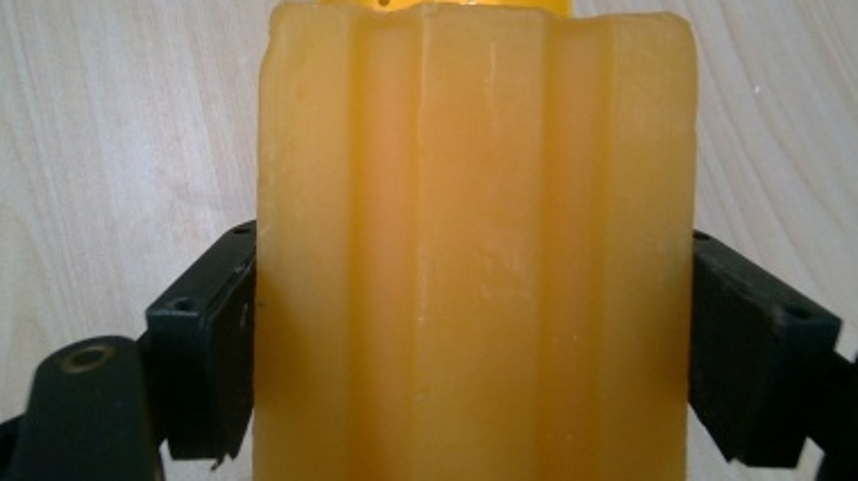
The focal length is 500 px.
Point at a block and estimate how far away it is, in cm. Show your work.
Pixel: (477, 141)
Endpoints: (256, 241), (690, 246)
Apparent size = sqrt((690 - 256)^2 + (246 - 241)^2) = 434 px
True size: about 6.6 cm
Depth = focal length * true size / apparent size = 500 * 6.6 / 434 = 7.6 cm
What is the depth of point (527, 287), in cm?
7.3
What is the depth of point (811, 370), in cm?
6.2
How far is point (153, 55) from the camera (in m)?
0.199
